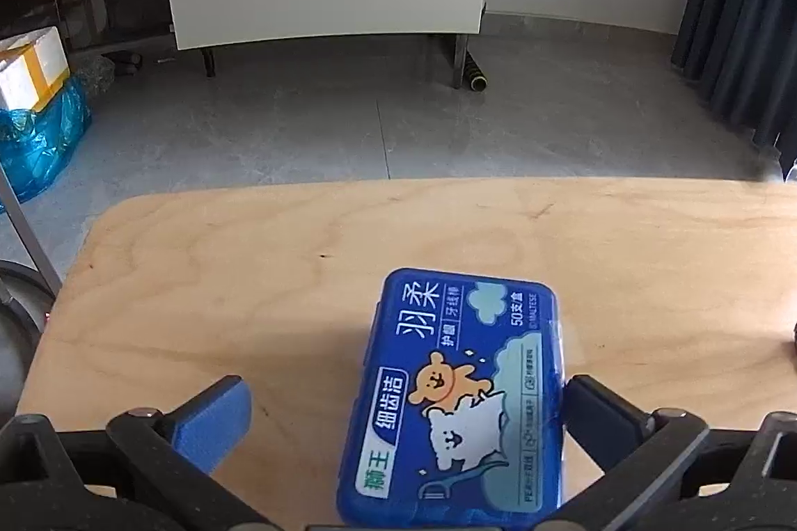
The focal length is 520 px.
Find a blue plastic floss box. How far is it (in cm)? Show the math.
Position in the image: (455, 424)
Opposite edges: (358, 396), (560, 403)
Apparent size = sqrt((560 - 358)**2 + (403 - 396)**2) = 202 px
True size ~ 5.6 cm
Distance = focal length * true size / apparent size = 520 * 5.6 / 202 = 14.4 cm
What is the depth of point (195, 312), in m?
0.195
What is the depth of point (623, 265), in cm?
22.2
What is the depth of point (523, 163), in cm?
94.4
